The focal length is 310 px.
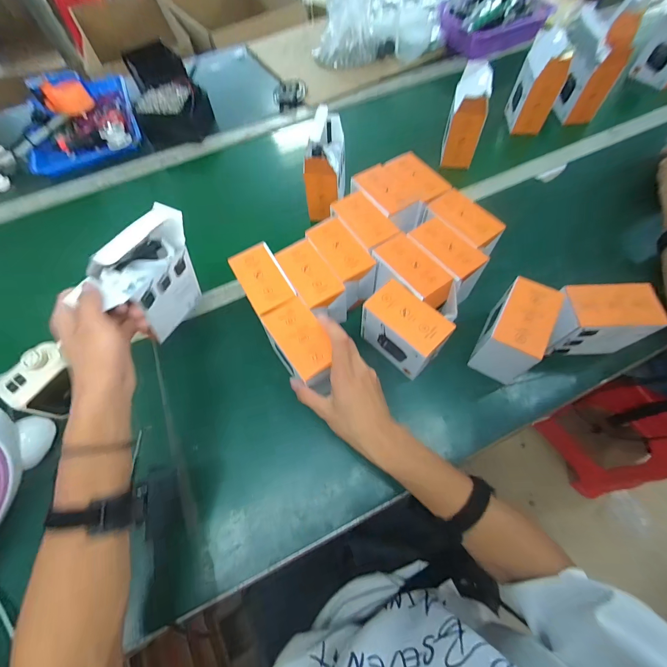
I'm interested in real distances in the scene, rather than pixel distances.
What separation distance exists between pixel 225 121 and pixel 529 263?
84.3 cm

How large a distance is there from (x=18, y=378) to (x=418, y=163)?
2.242 feet

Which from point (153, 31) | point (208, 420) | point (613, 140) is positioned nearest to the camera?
point (208, 420)

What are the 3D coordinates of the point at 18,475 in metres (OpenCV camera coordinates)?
(-0.422, 0.190, 0.419)

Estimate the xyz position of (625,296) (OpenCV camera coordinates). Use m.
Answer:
(0.384, -0.049, 0.412)

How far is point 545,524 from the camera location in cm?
115.9

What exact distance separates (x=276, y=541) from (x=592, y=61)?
113.1 cm

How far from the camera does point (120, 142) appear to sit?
73.9 cm

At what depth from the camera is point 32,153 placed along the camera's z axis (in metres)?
0.752

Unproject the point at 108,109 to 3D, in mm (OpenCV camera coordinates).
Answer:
(-582, -581, 812)

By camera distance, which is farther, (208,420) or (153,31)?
(153,31)

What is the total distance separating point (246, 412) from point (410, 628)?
1.075ft

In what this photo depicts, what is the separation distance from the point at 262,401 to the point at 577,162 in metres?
0.817

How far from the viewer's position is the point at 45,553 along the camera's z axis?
0.278 metres

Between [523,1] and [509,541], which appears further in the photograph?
[523,1]

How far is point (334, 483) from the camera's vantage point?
425 millimetres

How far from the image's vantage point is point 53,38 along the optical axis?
1760 mm

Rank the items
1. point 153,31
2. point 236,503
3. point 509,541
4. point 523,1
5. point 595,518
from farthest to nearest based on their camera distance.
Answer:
point 153,31 > point 595,518 > point 523,1 > point 236,503 > point 509,541

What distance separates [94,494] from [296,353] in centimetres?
24.6

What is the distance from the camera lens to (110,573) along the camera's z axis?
296mm

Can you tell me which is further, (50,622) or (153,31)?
(153,31)

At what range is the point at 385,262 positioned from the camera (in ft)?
1.517

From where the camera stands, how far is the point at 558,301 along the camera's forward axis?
421 millimetres
